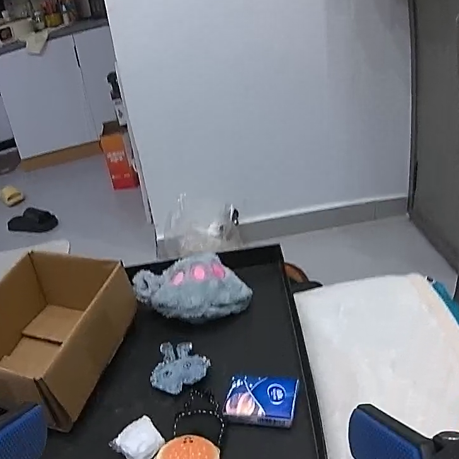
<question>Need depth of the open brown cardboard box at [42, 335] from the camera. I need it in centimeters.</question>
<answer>61.4 centimeters</answer>
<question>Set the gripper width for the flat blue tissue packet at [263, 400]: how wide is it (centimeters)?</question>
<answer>7.2 centimeters</answer>
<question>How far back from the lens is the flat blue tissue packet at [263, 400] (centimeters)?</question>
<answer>46.8 centimeters</answer>
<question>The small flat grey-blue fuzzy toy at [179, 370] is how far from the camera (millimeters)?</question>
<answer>521 millimeters</answer>
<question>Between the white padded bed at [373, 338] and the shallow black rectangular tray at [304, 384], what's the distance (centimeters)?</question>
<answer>9.8 centimeters</answer>
